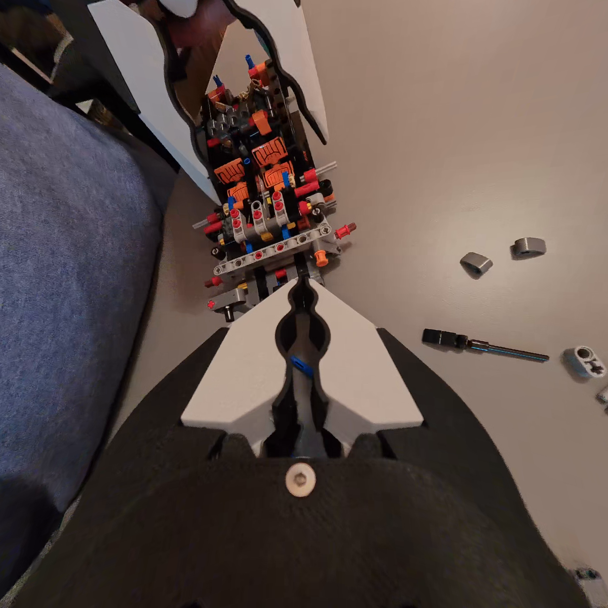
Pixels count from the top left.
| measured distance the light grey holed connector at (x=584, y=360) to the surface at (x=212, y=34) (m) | 0.29 |
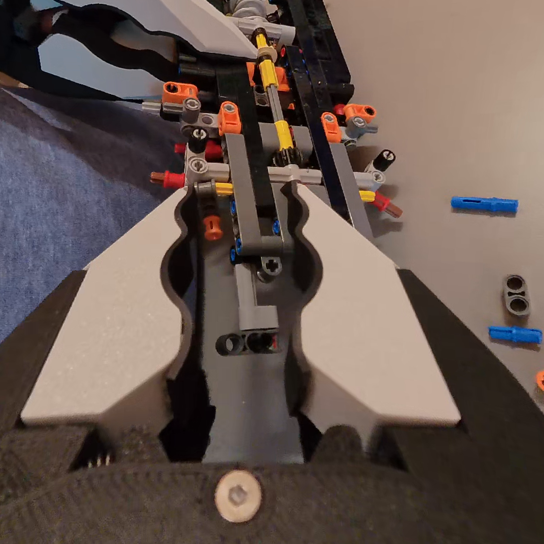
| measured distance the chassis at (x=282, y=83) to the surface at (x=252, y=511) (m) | 0.18 |
